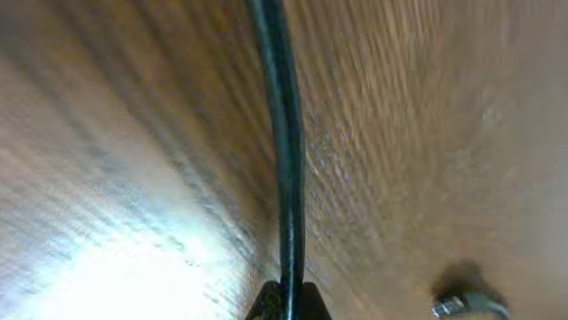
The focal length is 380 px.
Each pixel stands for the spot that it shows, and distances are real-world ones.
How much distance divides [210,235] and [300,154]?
31 millimetres

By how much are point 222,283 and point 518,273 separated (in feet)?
0.511

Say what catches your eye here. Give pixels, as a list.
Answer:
- thin black flexible cable (285, 133)

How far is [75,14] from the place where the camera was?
64 millimetres

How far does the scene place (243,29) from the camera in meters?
0.075

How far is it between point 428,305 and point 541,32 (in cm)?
11.7

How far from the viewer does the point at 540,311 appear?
0.733 feet

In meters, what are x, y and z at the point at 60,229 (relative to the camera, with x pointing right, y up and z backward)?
(-0.048, -0.015, -0.082)

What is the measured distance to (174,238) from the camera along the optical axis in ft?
0.309

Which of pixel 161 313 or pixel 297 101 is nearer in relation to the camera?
pixel 297 101

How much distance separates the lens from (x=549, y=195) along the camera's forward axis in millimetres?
156

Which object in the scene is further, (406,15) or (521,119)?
(521,119)

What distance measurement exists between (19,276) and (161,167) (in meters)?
0.040

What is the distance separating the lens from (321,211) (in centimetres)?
10.9

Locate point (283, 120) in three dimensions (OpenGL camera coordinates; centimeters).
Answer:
(0.0, 0.9, -8.6)

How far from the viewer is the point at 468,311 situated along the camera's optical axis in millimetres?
179

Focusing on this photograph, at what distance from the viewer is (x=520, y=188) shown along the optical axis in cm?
14.3

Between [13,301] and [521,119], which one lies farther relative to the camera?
[521,119]
